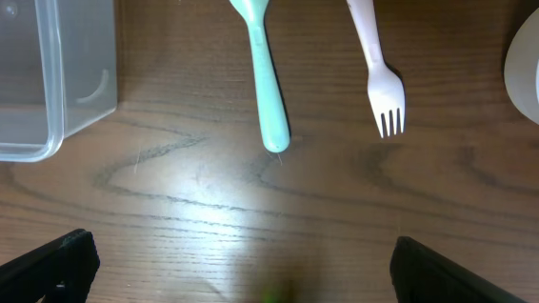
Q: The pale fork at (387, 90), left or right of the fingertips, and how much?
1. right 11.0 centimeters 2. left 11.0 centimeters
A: 1. right 11.0 centimeters
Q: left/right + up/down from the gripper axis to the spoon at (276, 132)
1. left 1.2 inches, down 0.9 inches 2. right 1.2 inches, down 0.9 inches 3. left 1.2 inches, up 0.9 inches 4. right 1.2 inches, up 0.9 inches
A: 2. right 1.2 inches, down 0.9 inches
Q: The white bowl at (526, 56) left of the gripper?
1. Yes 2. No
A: 2. No
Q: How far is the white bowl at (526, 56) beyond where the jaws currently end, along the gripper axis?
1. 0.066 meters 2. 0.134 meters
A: 2. 0.134 meters
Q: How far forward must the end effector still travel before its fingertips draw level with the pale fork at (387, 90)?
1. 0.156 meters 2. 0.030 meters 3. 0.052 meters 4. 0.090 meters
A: 1. 0.156 meters
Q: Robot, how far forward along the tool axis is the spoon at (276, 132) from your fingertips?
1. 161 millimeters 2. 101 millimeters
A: 1. 161 millimeters
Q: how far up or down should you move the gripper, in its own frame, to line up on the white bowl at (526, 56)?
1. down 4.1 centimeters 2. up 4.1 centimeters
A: 2. up 4.1 centimeters
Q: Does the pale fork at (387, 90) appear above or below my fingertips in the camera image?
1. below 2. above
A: 2. above
